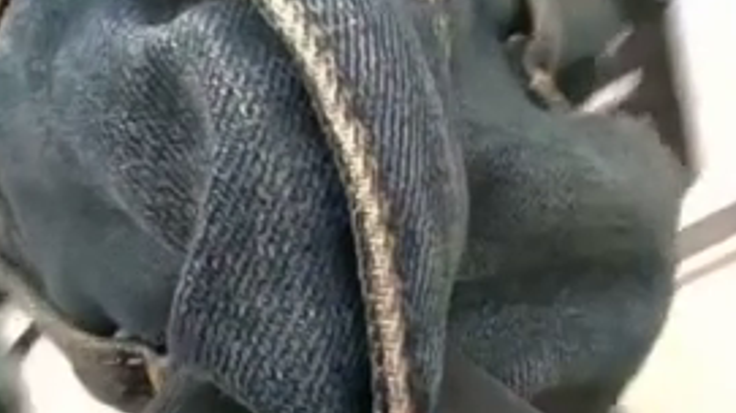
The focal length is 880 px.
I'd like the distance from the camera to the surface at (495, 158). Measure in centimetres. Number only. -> 11.5
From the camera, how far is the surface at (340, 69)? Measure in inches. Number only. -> 3.2
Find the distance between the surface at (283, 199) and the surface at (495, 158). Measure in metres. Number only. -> 0.042
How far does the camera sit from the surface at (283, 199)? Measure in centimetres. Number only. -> 8.0
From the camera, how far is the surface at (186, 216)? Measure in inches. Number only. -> 3.6
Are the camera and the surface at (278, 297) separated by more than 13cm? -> No.
